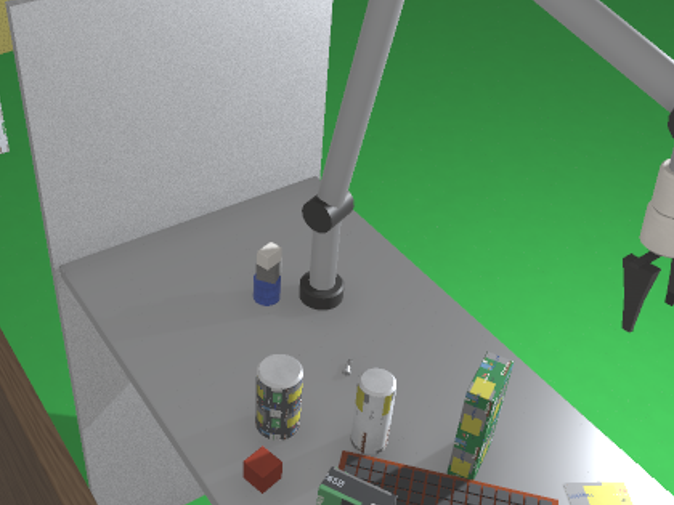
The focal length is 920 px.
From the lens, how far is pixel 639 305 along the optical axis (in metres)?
1.171

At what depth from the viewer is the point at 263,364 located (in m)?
1.297

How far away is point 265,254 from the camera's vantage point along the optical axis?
4.943ft

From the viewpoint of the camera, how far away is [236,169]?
173.0 centimetres

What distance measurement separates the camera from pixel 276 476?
1283 millimetres

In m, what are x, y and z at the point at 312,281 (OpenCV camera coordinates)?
(-0.043, 0.049, 1.553)

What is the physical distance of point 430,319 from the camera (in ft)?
5.152

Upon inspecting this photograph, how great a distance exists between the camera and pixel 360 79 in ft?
4.177

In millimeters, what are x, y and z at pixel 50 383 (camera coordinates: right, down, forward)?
(-811, 374, 2541)

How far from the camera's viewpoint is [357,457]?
1.316 meters

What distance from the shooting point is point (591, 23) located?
1.060m
